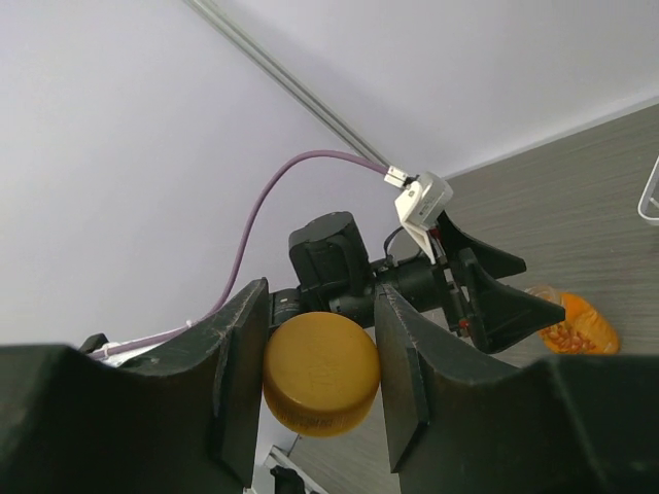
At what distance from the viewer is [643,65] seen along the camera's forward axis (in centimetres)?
59.2

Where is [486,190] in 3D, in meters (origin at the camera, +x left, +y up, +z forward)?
(-0.311, 0.112, 0.805)

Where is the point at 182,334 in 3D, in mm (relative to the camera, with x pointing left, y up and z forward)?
(35, -21, 95)

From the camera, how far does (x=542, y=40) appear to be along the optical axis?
63.1cm

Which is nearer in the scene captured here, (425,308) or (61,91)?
(425,308)

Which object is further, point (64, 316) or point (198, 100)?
point (198, 100)

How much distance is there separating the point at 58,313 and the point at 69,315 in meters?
0.02

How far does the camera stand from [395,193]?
1105 millimetres

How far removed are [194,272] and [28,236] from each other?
11.40 inches

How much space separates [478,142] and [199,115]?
23.89 inches

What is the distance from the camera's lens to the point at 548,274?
0.56 meters

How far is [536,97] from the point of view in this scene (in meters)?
0.71

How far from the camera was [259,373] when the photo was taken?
12.5 cm

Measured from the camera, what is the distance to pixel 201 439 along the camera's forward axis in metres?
0.07

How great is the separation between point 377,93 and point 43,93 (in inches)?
25.72

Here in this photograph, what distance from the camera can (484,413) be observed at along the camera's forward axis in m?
0.05

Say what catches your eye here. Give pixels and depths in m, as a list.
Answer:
- orange bottle (578, 325): 0.408 m
- orange cap (322, 374): 0.121 m

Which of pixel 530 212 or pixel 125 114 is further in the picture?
pixel 125 114
